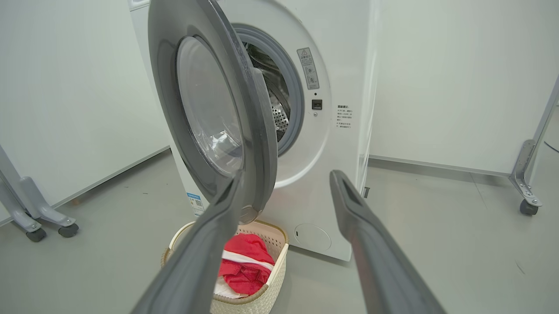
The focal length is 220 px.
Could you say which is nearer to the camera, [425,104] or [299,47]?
[299,47]

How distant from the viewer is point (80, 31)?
2.874 feet

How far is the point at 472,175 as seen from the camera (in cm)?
94.4

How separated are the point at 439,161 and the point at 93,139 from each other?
1.559 m

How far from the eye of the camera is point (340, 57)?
0.364 meters

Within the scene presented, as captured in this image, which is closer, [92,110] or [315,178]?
[315,178]

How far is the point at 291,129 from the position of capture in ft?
1.570

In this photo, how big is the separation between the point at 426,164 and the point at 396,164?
159 millimetres

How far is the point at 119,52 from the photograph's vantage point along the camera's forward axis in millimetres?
1042

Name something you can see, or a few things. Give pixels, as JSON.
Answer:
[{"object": "door", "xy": [214, 108]}]

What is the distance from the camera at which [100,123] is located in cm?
101.7

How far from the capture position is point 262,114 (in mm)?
259

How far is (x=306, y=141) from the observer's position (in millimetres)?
480

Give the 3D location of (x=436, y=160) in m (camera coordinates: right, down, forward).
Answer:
(0.682, 0.022, 0.910)

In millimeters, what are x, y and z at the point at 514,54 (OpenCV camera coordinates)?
(752, -317, 643)

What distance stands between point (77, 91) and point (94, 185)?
0.437m

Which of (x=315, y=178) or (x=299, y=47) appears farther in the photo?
(x=315, y=178)

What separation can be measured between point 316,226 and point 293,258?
5.76 inches
